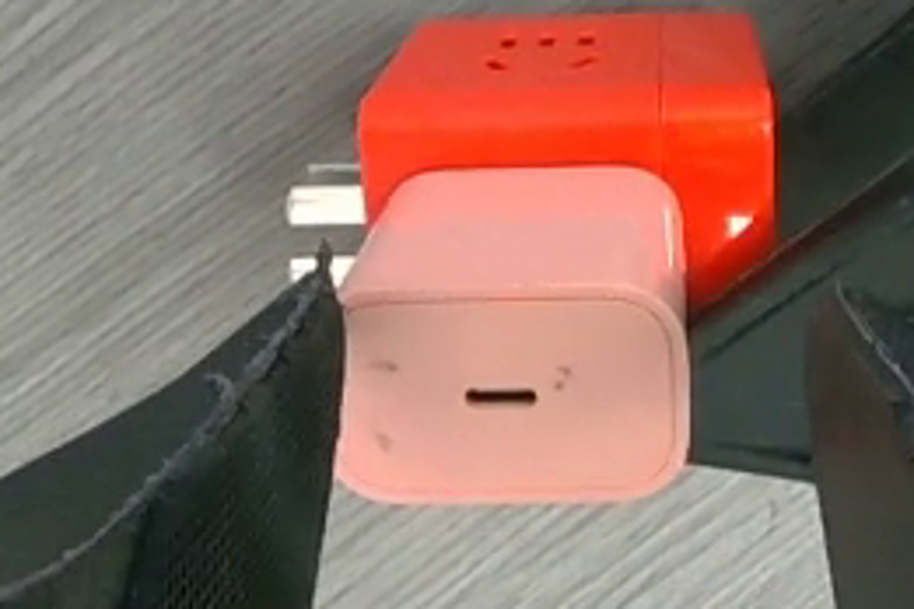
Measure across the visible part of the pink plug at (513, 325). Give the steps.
Actual span ≈ 4.3 cm
Edges: (513, 169), (513, 502)
Span in the image = 502 - 169 = 333 px
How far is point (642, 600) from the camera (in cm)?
27.5
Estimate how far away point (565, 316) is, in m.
0.15
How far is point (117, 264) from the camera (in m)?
0.25
